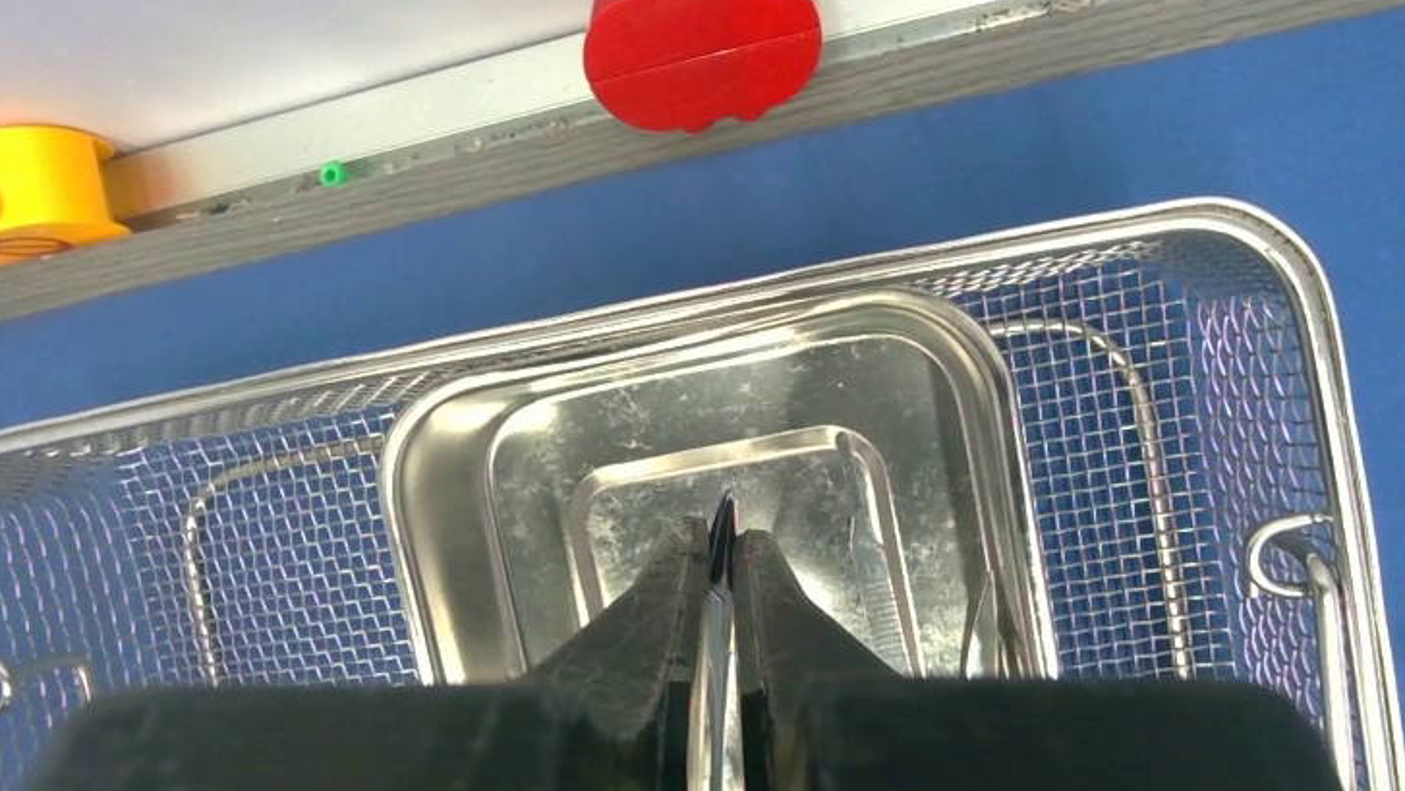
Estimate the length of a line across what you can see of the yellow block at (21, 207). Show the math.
True size ≈ 4.3 cm
Edges: (3, 128), (33, 256)
Size in pixels = √((33 − 3)² + (256 − 128)²) = 131 px
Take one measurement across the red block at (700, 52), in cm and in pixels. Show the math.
True size ≈ 6.1 cm
Edges: (584, 52), (822, 52)
Size in pixels = 822 − 584 = 238 px
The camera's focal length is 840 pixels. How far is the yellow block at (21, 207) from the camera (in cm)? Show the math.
Depth = focal length × true size ÷ size in pixels = 840 × 4.3 ÷ 131 = 27.6 cm
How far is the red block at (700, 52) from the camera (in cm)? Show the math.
Depth = focal length × true size ÷ size in pixels = 840 × 6.1 ÷ 238 = 21.5 cm
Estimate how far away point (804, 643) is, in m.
0.091
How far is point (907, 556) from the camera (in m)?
0.238
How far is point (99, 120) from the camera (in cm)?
27.3
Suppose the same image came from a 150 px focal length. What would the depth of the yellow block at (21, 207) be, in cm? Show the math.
Depth = focal length × true size ÷ size in pixels = 150 × 4.3 ÷ 131 = 4.9 cm
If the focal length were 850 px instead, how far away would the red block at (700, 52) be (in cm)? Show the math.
Depth = focal length × true size ÷ size in pixels = 850 × 6.1 ÷ 238 = 21.8 cm
